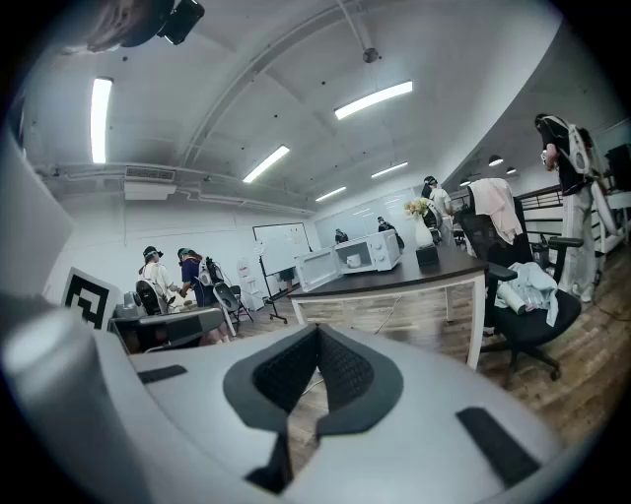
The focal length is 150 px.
<question>Let me know the depth of pixel column 372, row 218. Report lengths in m. Tell me briefly.</question>
<answer>Depth: 5.64 m.</answer>
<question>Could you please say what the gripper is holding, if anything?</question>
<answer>The gripper isn't holding anything; its jaws are empty.</answer>
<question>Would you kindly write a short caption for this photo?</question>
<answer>Gripper's fisheye view of a busy workspace</answer>
<question>Determine whether the microwave @ column 357, row 257 or pixel column 278, row 301 is closer to the camera. Tell me briefly.</question>
<answer>The microwave @ column 357, row 257, by the look of it.</answer>
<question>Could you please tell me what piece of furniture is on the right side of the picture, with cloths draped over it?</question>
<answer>A black office chair</answer>
<question>What is the direct line distance between pixel column 372, row 218 and the microwave @ column 357, row 257, in m? Tell me briefly.</question>
<answer>~5.06 m</answer>
